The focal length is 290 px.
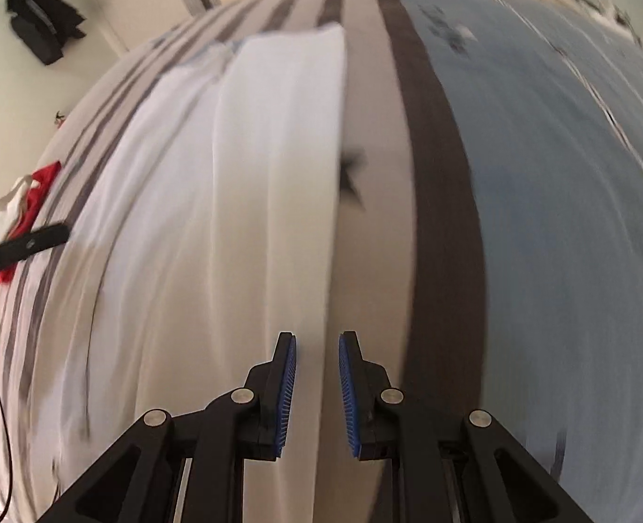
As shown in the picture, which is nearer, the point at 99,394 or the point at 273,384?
the point at 273,384

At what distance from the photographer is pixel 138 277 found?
148mm

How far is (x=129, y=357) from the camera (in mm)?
130

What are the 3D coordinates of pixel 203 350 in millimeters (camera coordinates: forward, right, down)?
(127, -57, 43)

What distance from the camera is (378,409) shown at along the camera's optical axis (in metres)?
0.070

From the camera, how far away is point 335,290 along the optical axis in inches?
5.29

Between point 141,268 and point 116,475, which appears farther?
point 141,268

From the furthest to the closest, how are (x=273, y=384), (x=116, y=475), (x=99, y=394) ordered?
(x=99, y=394) → (x=273, y=384) → (x=116, y=475)

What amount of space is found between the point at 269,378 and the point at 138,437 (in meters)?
0.045

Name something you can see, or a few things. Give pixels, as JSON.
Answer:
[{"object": "dark bag", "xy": [41, 19]}, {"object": "bedspread", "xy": [559, 221]}]

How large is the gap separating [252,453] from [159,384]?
88mm

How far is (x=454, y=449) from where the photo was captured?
0.057 meters

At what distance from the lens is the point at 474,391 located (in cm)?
10.6

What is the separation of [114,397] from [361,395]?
0.461 feet

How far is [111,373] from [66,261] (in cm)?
10.4

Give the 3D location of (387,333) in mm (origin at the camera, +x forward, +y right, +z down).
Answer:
(123, 29, 32)

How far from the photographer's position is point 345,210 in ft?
0.498

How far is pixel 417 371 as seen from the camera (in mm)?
114
